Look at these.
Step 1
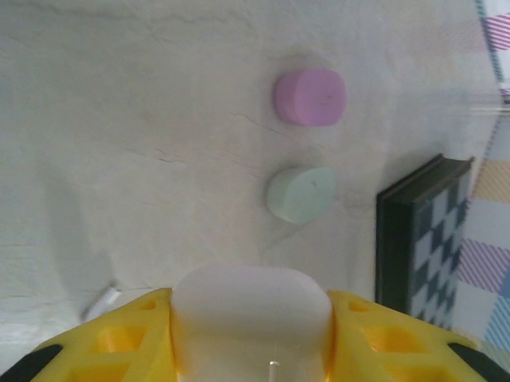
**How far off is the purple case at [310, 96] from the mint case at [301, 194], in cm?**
7.0 cm

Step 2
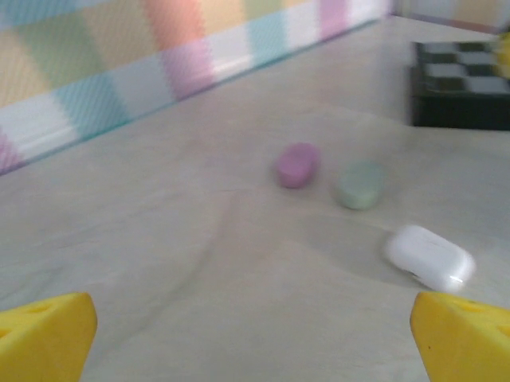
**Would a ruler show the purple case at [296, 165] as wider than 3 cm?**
yes

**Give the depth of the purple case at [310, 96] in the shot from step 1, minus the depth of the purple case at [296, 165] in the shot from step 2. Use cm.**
-12.6 cm

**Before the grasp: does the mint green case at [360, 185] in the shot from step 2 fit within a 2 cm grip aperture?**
no

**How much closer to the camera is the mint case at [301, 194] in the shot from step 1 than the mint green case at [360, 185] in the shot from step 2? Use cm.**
7.8 cm

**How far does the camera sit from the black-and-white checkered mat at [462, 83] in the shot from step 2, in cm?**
38.6 cm

